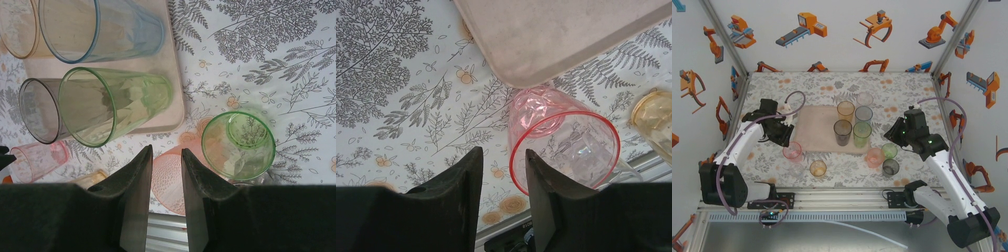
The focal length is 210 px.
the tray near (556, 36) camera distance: 8 in
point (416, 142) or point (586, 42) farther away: point (416, 142)
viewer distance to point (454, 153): 10 in
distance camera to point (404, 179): 10 in
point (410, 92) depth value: 8 in
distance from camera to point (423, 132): 9 in
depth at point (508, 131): 9 in
